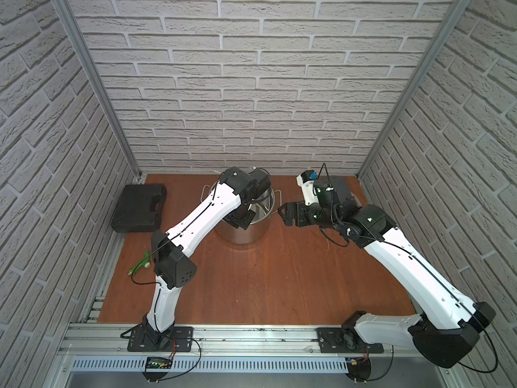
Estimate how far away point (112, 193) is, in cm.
103.1
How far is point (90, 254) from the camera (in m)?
0.882
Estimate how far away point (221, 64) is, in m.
0.851
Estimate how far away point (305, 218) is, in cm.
62.3
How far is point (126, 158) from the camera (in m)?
1.152
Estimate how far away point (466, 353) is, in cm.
37.1
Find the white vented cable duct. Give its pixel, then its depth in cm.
(77, 365), 71.1 cm
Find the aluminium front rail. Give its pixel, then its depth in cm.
(210, 340), 77.0 cm
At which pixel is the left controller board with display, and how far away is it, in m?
(151, 361), 0.735 m
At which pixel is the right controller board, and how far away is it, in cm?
(359, 368), 71.1 cm
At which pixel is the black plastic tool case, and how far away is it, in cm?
(139, 209), 101.2 cm
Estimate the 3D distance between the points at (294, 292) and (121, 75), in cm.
103.2
